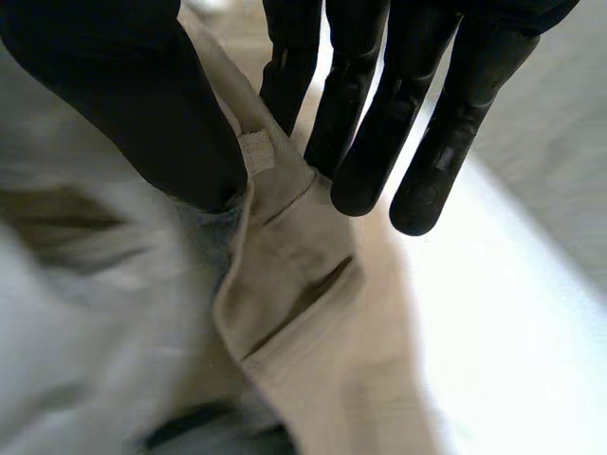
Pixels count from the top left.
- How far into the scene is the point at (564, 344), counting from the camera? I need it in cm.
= 38.5
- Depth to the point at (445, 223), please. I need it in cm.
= 41.3
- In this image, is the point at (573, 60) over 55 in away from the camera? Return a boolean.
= False
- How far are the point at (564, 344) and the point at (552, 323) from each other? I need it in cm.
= 2.3
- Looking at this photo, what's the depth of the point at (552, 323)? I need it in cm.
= 39.9
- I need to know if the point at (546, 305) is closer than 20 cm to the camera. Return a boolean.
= False
